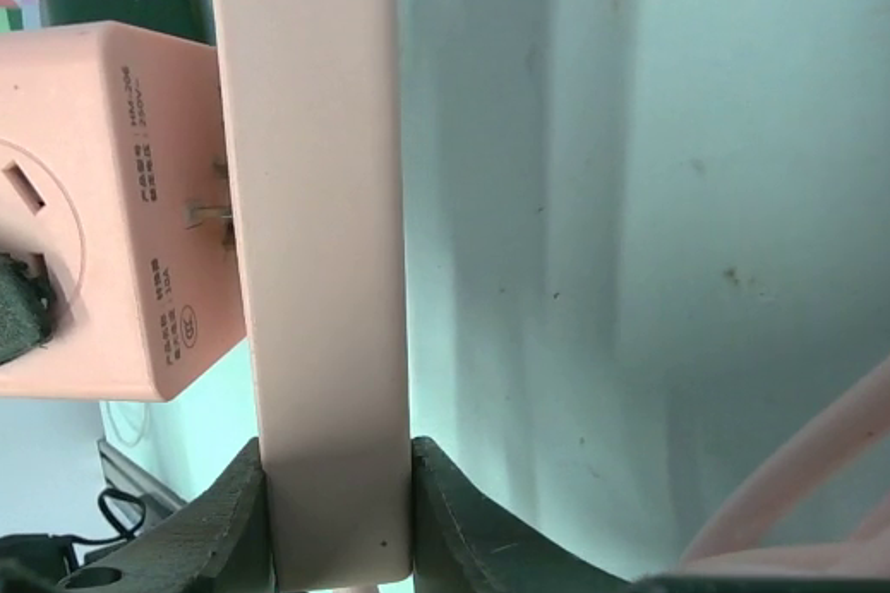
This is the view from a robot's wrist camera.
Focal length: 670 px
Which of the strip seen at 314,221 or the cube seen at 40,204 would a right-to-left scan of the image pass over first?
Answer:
the strip
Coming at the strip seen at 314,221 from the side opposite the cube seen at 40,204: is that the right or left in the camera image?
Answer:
right
